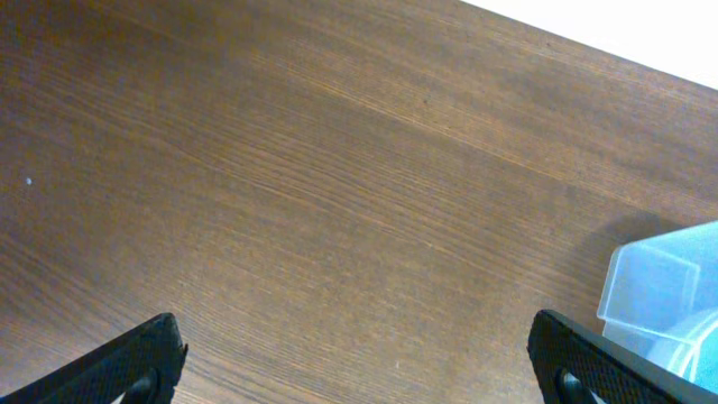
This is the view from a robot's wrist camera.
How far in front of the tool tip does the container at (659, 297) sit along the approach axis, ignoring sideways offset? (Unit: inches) 7 in.
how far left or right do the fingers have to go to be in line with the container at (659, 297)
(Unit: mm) Right by 253 mm.
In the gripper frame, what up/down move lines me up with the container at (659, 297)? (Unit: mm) Down by 135 mm.
